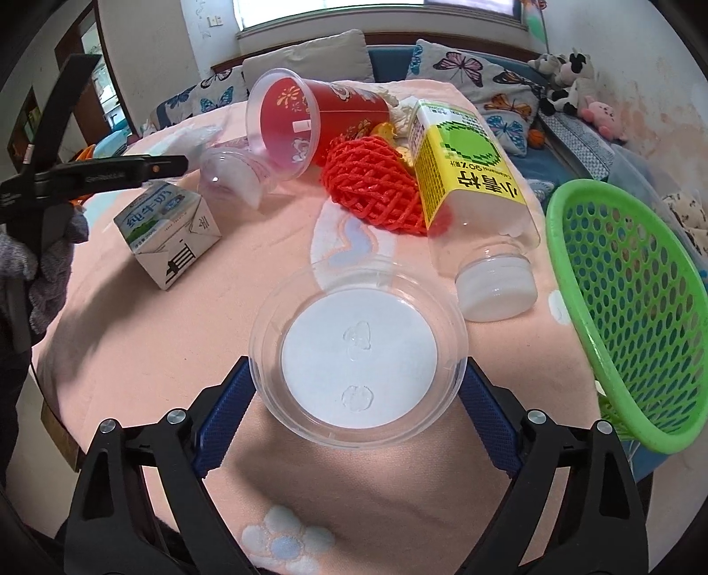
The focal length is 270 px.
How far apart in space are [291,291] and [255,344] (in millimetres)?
36

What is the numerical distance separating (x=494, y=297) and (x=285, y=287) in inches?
4.31

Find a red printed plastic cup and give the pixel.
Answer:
[305,119]

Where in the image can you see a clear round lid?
[358, 358]

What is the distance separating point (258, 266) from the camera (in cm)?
16.9

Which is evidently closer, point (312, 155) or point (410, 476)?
point (410, 476)

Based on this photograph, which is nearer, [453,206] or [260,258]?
[453,206]

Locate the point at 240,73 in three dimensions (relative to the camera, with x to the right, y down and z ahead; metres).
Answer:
(-0.560, -1.030, 0.936)

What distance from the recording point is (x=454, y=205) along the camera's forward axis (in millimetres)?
127

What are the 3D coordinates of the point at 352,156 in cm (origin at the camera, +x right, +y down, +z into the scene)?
(-0.2, -8.0, 15.7)

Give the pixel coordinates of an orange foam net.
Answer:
(376,189)

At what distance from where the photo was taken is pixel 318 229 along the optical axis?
184 mm

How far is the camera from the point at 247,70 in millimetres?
915

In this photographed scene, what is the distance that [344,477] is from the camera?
93 mm

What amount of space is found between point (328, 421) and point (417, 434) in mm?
38

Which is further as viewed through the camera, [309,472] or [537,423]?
[309,472]

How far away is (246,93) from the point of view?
1006 millimetres

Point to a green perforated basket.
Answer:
(628, 309)

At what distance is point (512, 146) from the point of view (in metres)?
0.797

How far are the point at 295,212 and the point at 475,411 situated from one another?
0.176 meters

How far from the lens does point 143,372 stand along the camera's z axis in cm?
12.7
